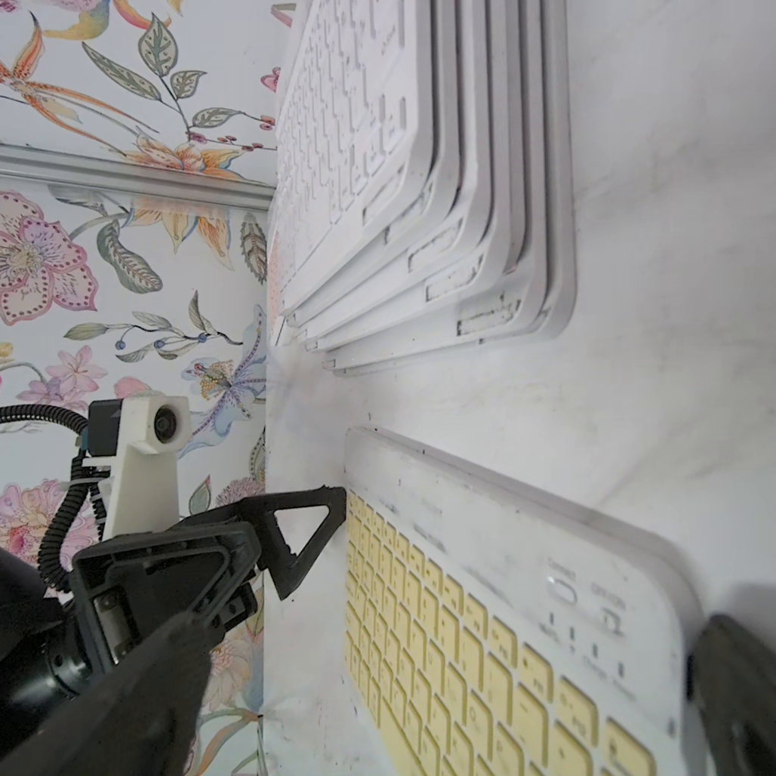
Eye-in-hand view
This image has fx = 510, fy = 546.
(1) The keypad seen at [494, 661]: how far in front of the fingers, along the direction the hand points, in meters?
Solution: About 0.035 meters, forward only.
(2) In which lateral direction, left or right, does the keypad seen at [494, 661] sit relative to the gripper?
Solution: right
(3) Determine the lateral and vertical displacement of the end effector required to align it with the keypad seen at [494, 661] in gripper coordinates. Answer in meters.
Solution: You'd move 0.012 meters right and 0.054 meters down.
